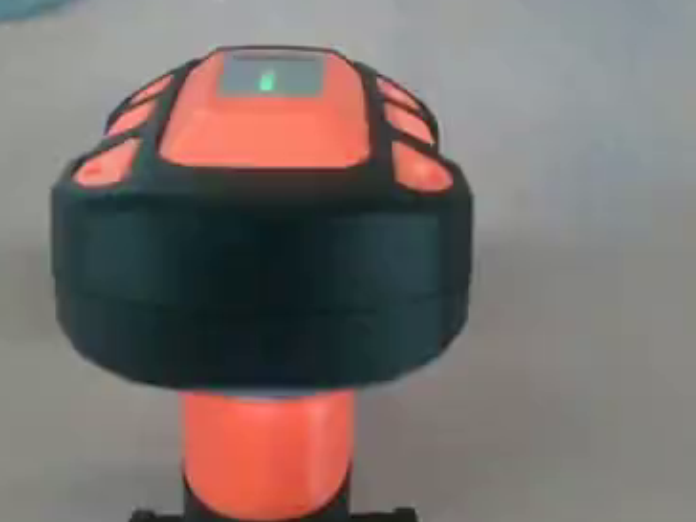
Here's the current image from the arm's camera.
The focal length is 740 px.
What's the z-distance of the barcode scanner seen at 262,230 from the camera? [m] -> About 0.077 meters.
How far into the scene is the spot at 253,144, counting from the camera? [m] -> 0.090 meters from the camera.
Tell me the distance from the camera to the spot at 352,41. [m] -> It's about 0.216 meters away.
